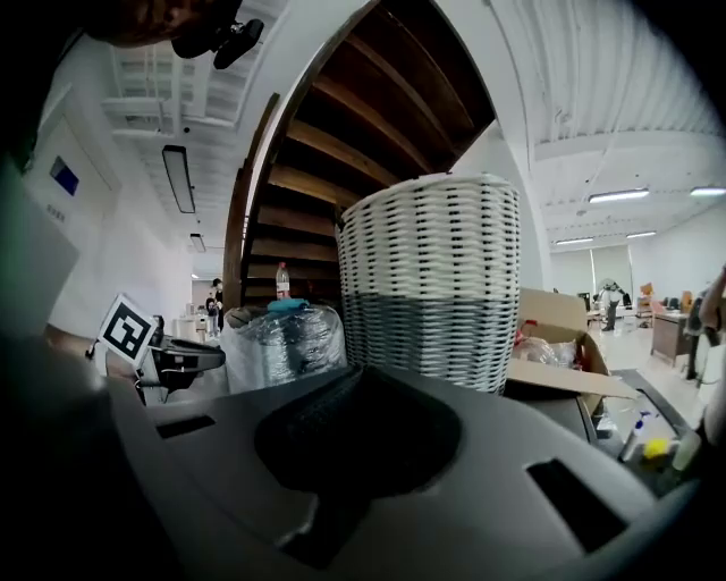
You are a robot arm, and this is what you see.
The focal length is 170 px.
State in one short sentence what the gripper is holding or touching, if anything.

The gripper does not appear to be holding anything.

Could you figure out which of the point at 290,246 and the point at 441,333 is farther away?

The point at 290,246

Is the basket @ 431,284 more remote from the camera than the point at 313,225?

No

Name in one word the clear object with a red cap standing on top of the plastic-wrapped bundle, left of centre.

Bottle

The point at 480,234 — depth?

Approximately 16.4 cm

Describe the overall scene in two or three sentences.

A wide fisheye view shows a bright white indoor space with long ceiling lights and a dark wooden staircase rising in the middle. A tall woven white and grey basket stands in front of the stairs, between a plastic-wrapped bundle and an open cardboard box. A few people and some desks can be seen in the background.

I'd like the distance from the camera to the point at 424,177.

Approximately 17.2 cm

